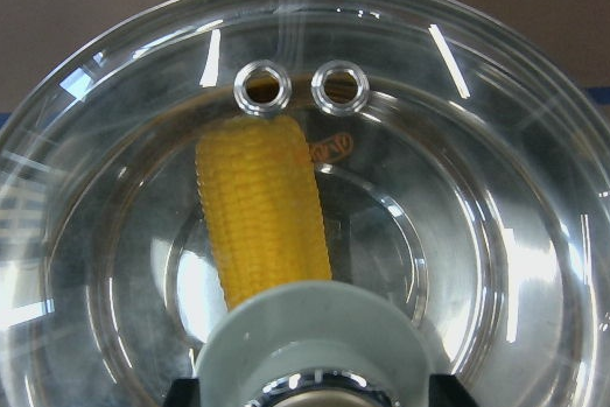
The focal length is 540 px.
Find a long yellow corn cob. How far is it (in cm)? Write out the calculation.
Location: (254, 168)
Edges: (205, 219), (318, 194)
Apparent span = sqrt((318 - 205)**2 + (219 - 194)**2) = 116 px
True span ~ 5.0 cm
Depth = focal length * true span / apparent span = 540 * 5.0 / 116 = 23.3 cm
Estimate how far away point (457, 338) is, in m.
0.267
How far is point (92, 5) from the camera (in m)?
0.299
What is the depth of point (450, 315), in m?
0.270
